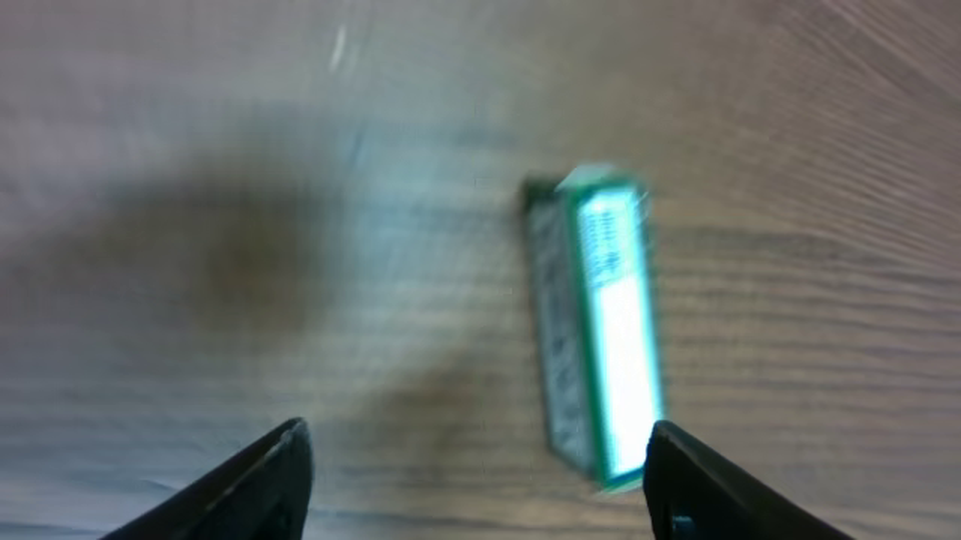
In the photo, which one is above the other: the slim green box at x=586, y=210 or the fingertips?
The slim green box at x=586, y=210.
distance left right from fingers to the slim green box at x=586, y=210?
Right 0.032 m.
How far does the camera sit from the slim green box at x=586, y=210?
Roughly 0.145 m.
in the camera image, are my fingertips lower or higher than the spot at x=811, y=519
Higher.
